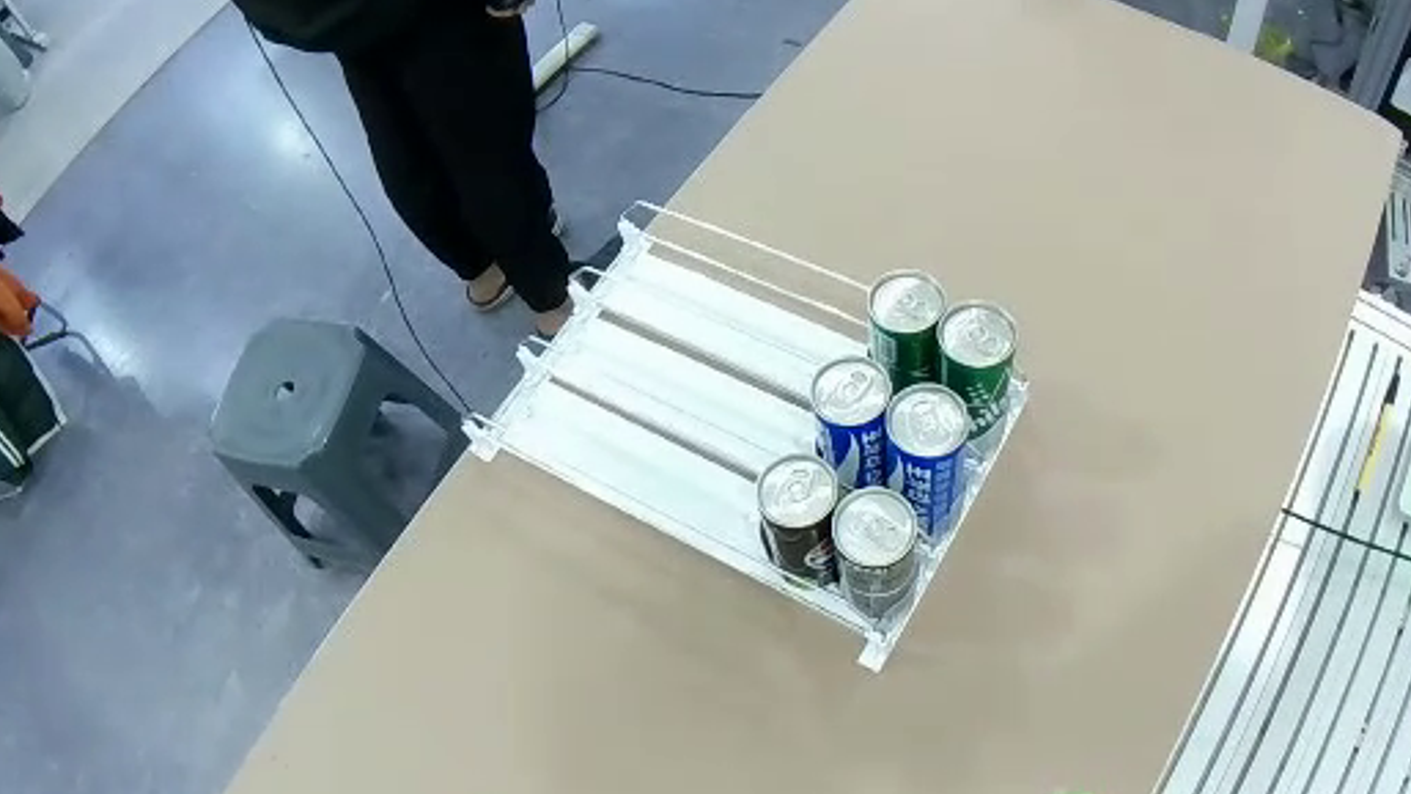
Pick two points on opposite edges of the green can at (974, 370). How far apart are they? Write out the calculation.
Physical size ≈ 4.5 cm
Endpoints: (942, 370), (1011, 370)
Size in the image = 1011 - 942 = 69 px
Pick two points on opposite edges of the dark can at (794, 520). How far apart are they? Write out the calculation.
Physical size ≈ 4.2 cm
Endpoints: (761, 520), (830, 520)
Size in the image = 830 - 761 = 69 px
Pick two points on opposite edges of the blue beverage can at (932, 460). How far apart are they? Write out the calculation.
Physical size ≈ 4.6 cm
Endpoints: (890, 460), (964, 460)
Size in the image = 964 - 890 = 74 px
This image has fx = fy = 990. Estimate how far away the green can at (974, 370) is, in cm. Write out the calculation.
Depth = focal length * physical size / size in the image = 990 * 4.5 / 69 = 64.6 cm
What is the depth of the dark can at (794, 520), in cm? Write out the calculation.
Depth = focal length * physical size / size in the image = 990 * 4.2 / 69 = 60.3 cm
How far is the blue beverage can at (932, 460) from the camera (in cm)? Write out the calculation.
Depth = focal length * physical size / size in the image = 990 * 4.6 / 74 = 61.5 cm
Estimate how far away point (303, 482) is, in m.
1.41
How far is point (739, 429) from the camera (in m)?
0.77
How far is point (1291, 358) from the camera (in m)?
0.75
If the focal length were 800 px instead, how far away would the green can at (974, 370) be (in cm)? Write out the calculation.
Depth = focal length * physical size / size in the image = 800 * 4.5 / 69 = 52.2 cm
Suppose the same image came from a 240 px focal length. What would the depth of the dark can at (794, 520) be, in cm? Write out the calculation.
Depth = focal length * physical size / size in the image = 240 * 4.2 / 69 = 14.6 cm
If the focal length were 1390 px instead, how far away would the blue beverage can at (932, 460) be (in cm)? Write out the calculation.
Depth = focal length * physical size / size in the image = 1390 * 4.6 / 74 = 86.4 cm
